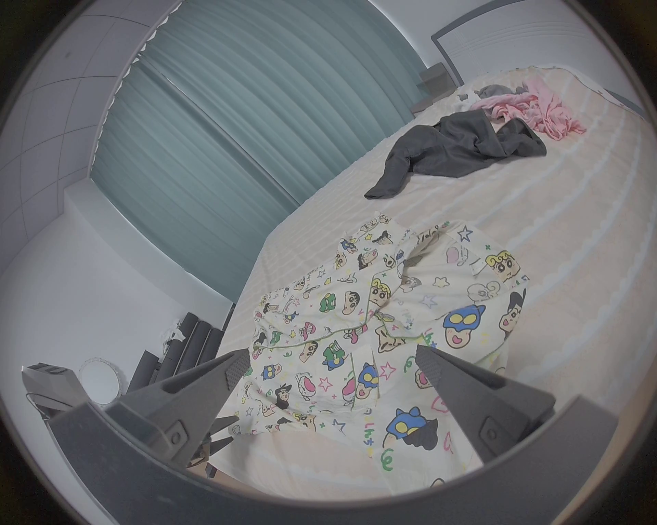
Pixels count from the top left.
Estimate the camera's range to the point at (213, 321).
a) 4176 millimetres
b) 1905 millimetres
b)
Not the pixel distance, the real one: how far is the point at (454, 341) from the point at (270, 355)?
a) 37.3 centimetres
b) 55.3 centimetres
a)
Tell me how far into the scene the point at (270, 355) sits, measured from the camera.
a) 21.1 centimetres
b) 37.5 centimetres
b)
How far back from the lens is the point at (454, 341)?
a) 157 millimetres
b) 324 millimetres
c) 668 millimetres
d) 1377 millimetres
a)
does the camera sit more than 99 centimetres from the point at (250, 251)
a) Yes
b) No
a)
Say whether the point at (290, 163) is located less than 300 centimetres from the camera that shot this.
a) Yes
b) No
a)
